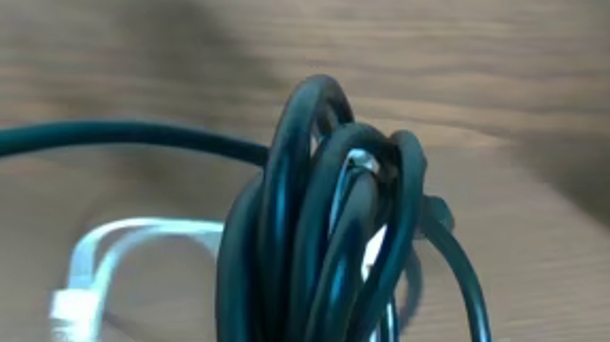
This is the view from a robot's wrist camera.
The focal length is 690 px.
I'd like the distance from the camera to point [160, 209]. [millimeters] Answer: Estimated at 374 mm.
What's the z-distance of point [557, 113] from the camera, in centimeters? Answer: 47.3 cm from the camera.
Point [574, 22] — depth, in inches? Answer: 19.8 in from the camera.
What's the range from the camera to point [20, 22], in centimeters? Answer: Close to 38.3 cm.
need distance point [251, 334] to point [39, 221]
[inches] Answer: roughly 11.7 in
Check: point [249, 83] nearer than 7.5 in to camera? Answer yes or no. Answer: no
